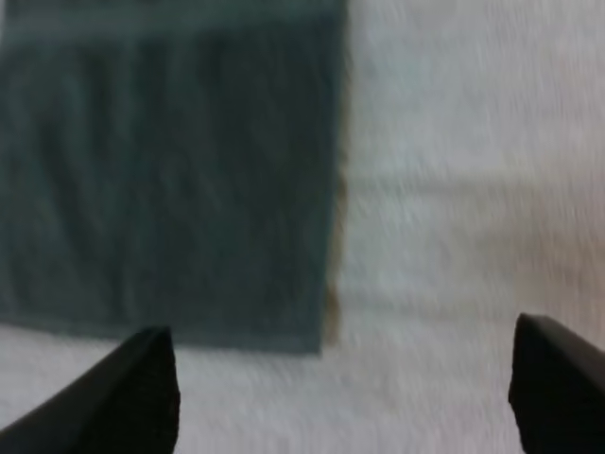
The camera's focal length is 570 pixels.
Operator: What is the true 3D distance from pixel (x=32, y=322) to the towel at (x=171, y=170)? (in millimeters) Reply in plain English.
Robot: They're about 151 mm apart.
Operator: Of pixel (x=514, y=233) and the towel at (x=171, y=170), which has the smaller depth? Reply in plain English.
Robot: Pixel (x=514, y=233) is the nearer one.
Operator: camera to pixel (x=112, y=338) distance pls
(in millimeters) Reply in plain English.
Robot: 385 mm.
